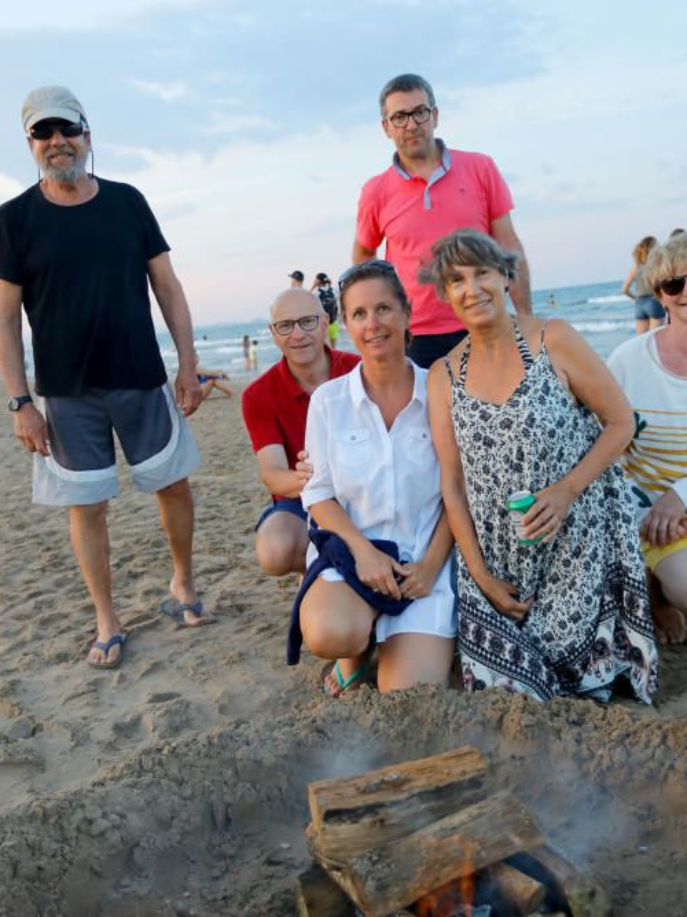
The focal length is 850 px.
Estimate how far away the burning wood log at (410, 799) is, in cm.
185.9
